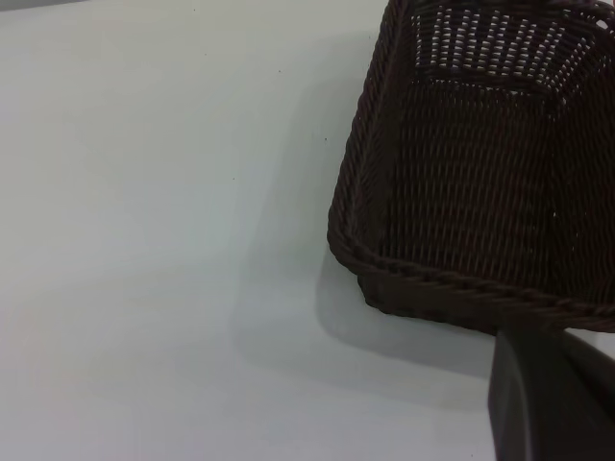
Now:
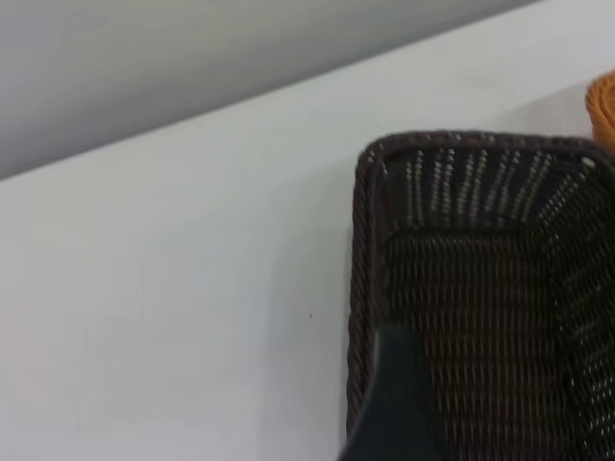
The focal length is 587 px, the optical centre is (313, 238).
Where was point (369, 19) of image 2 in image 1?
out of view
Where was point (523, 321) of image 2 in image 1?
[518, 164]
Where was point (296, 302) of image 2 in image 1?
[314, 118]
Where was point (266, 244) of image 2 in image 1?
[296, 72]
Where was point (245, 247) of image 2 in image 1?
[277, 71]
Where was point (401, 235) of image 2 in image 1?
[421, 83]
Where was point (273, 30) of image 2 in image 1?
out of view
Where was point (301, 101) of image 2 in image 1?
out of view
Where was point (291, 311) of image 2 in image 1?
[308, 124]
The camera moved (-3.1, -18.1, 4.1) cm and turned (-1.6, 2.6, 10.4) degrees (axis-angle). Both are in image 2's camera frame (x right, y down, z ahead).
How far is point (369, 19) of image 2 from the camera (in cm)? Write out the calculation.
In image 1: out of view, so can't triangulate
Estimated depth ≈ 72.9 cm
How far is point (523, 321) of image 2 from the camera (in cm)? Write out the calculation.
In image 1: (518, 164)
Lens distortion: small
Without the rotation = (518, 164) rotated by (1.6, -2.6, -10.4) degrees = (472, 115)
Parallax in y = 115 - 321 = -206 px
Pixels from centre = 115 - 238 = -123 px
Depth = (focal length × move down - pixels from centre × move ahead) / parallax = (587 × (-18.1) - (-123) × 4.1) / (-206) = (-10624.7 - (-504.3)) / (-206) = -10120.4 / (-206) = 49.1 cm
